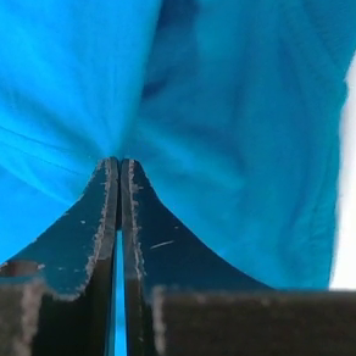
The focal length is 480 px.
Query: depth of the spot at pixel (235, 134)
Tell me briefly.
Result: 19.5cm or so.
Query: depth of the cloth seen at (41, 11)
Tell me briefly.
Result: Estimated at 20.9cm.
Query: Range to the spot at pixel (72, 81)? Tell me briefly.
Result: Looks like 21.3cm.
